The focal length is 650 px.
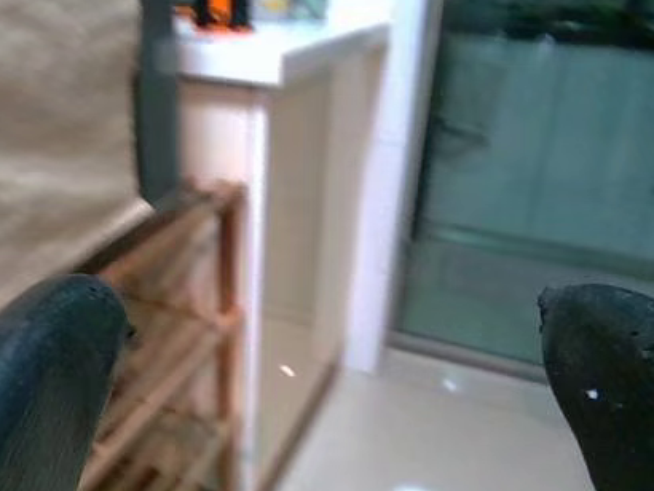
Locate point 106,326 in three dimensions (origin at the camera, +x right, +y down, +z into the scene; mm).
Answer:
(-31, 11, 90)

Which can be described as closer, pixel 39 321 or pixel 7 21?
pixel 39 321

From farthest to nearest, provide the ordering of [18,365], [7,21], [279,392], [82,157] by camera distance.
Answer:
[279,392] → [82,157] → [7,21] → [18,365]

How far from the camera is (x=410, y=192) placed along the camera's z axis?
125.6cm

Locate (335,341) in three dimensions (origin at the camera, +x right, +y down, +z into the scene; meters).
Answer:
(0.015, 0.187, 1.255)

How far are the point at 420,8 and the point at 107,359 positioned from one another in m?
1.118

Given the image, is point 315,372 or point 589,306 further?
point 315,372

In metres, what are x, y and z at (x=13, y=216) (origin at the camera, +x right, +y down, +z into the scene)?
(-0.215, -0.020, 0.426)

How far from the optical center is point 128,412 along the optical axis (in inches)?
27.21

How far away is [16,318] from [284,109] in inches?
28.64

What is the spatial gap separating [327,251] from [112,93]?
60.2 cm

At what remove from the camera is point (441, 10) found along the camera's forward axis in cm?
120.9

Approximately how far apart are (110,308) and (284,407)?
951 mm

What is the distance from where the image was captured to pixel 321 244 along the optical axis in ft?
3.353

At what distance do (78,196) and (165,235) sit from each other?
0.539 feet

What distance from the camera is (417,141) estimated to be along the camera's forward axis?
122.4 cm

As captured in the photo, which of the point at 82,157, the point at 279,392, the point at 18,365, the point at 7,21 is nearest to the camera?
the point at 18,365

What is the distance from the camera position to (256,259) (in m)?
0.807

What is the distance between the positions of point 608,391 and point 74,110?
0.460m

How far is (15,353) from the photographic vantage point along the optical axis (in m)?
0.067

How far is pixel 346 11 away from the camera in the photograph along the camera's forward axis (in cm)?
113.5

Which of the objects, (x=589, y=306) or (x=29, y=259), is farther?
(x=29, y=259)

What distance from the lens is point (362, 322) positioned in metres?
1.328
